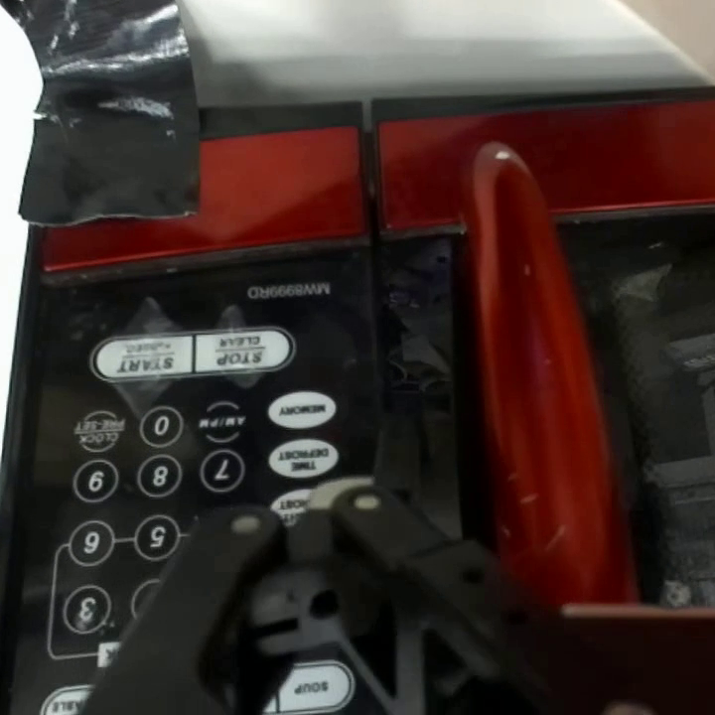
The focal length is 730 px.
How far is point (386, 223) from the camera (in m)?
0.208
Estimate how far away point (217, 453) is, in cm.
19.2
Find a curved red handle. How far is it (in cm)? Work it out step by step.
Position in the image: (556, 493)
Opposite edges: (481, 385), (592, 368)
Size in the image = √((592 - 481)² + (385 - 368)²) = 112 px
Actual size ≈ 2.6 cm
Depth = focal length · actual size / size in the image = 730 · 2.6 / 112 = 16.9 cm
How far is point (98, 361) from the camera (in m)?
0.199
